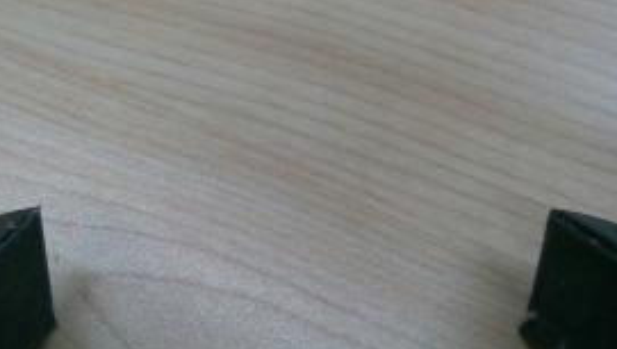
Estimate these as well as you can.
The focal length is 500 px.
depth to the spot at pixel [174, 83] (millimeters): 118
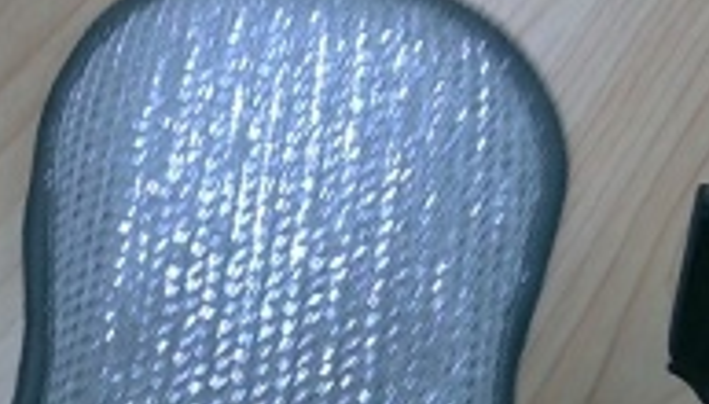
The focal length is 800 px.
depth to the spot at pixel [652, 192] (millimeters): 163
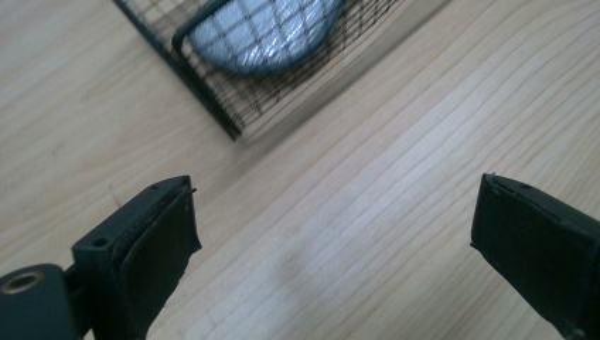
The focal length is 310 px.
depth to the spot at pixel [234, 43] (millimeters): 191
